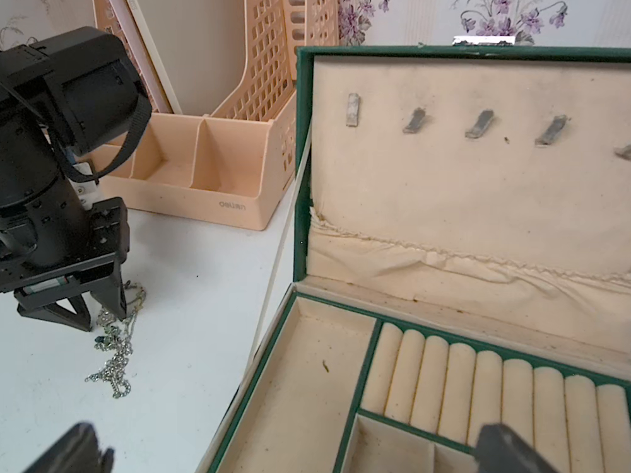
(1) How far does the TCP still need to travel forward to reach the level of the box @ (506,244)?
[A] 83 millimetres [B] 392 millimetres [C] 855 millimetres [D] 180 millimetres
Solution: D
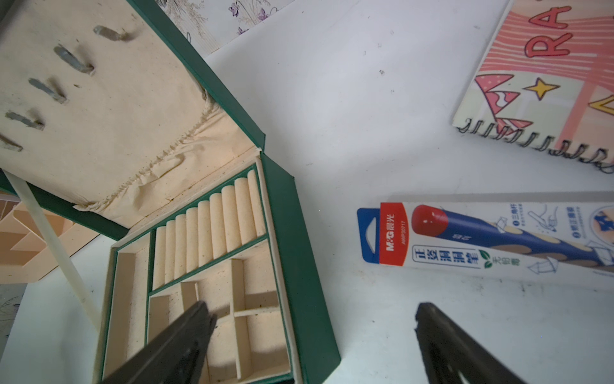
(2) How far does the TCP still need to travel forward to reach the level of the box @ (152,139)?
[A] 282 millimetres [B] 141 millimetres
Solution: B
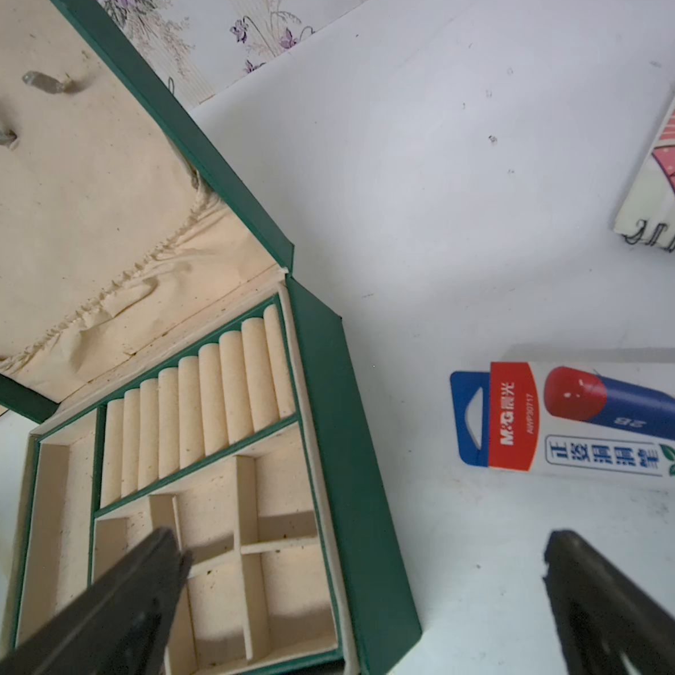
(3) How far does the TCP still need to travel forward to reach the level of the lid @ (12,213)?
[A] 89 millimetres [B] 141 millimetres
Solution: B
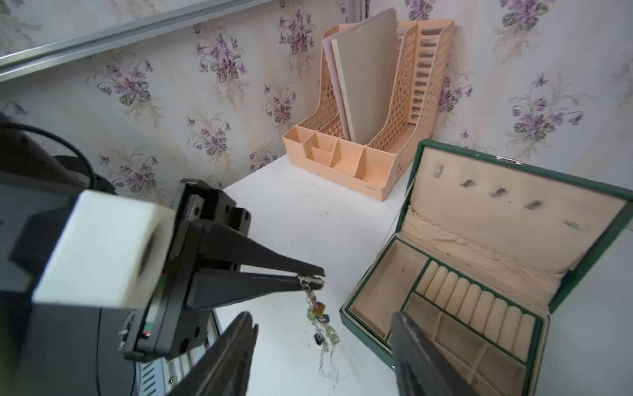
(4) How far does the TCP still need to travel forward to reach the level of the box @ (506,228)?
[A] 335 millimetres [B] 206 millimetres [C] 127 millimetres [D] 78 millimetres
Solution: B
